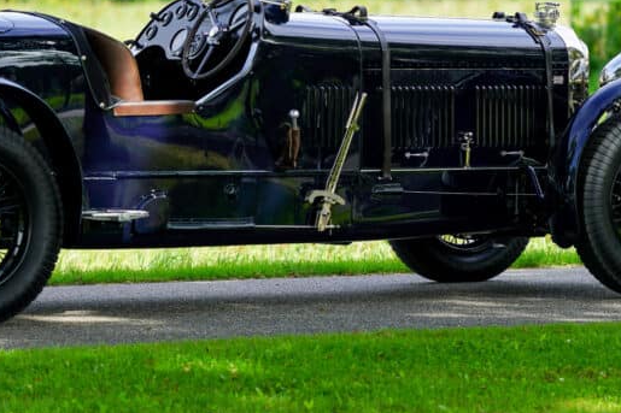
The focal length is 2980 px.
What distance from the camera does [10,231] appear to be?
1351cm

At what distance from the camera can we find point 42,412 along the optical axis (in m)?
10.1

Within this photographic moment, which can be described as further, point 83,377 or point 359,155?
point 359,155

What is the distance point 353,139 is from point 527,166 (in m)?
1.26

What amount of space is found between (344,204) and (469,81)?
126 cm

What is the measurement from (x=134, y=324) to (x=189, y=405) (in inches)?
143

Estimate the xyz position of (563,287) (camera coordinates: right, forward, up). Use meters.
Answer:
(1.43, 16.94, -0.46)

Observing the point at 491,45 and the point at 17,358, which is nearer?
the point at 17,358

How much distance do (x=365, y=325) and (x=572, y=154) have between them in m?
2.26

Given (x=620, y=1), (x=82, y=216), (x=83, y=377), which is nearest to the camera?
(x=83, y=377)

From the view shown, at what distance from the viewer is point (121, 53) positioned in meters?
14.9

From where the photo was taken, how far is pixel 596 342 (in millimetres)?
12958

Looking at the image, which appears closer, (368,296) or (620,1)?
(368,296)

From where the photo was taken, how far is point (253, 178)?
48.7 feet

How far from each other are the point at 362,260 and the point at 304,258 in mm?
1306

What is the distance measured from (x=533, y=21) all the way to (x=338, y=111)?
2.01 meters

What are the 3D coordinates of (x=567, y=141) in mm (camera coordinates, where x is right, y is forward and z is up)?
(1371, 15989, 348)

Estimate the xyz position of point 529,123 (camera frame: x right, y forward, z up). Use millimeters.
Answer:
(1196, 16320, 454)

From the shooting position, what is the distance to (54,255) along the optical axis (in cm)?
1356

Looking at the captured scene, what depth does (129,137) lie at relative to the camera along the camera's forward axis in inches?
568

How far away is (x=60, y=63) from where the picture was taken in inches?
559

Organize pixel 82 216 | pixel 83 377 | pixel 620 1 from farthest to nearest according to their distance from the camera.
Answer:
pixel 620 1
pixel 82 216
pixel 83 377

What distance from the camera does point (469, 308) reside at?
15.3 m
